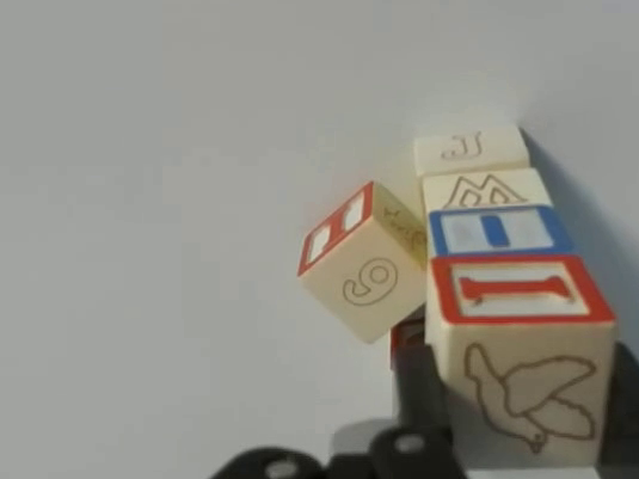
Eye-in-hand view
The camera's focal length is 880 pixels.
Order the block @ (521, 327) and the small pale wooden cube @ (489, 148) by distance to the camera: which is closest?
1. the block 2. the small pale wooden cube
1
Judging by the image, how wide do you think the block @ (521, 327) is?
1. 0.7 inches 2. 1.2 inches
2
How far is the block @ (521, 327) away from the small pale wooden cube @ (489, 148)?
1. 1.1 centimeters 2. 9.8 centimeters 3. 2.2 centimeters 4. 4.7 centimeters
2
